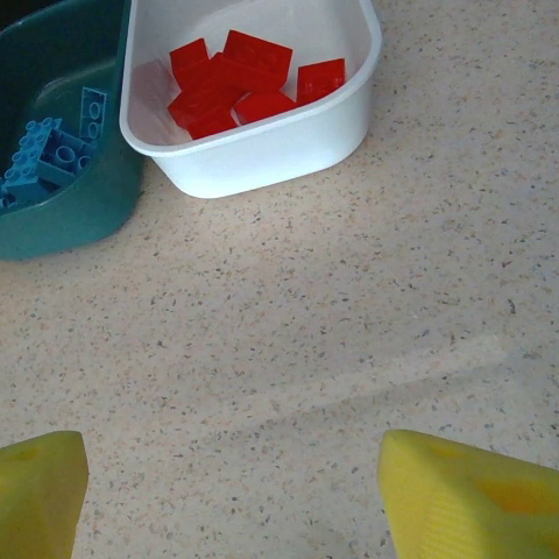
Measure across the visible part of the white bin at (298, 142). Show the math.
Physical span ≈ 15.8 cm
Opposite edges: (121, 98), (370, 98)
Span in pixels = 370 - 121 = 249 px
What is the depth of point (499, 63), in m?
0.29
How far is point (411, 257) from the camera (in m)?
0.25
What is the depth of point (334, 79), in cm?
30.1
